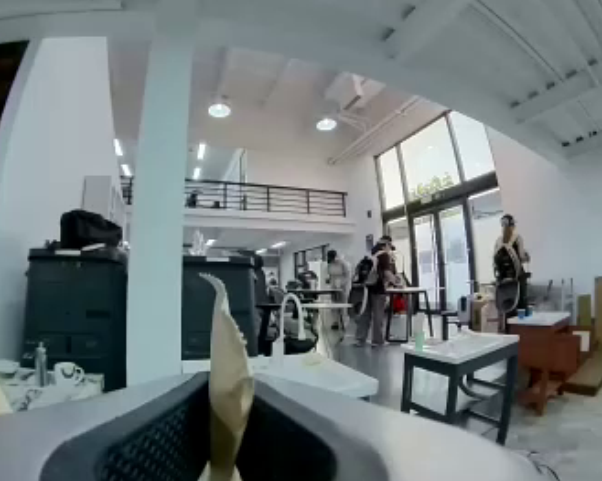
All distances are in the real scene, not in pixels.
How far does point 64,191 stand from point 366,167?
6.747m

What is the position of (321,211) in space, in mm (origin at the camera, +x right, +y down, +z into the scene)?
(509, -719, 6942)

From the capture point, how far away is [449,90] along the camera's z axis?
216.9 cm

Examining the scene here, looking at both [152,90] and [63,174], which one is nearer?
[152,90]

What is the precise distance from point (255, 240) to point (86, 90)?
5.095 m

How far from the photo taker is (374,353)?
318.1 centimetres

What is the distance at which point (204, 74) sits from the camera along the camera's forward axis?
188.43 inches

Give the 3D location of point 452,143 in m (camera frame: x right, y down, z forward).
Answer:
(3.170, -1.920, 5.428)

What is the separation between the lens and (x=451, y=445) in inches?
2.40

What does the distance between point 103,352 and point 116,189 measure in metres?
2.043

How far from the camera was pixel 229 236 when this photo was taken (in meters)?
6.423

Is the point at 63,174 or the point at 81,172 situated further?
the point at 81,172

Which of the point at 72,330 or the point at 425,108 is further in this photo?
the point at 425,108

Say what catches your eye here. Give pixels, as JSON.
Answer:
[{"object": "sink", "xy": [326, 383]}]

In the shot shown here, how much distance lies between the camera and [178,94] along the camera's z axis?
3.484ft

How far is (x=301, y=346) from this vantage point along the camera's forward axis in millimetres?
1944

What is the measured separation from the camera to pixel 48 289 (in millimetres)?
949

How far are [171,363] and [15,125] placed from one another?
144.7cm
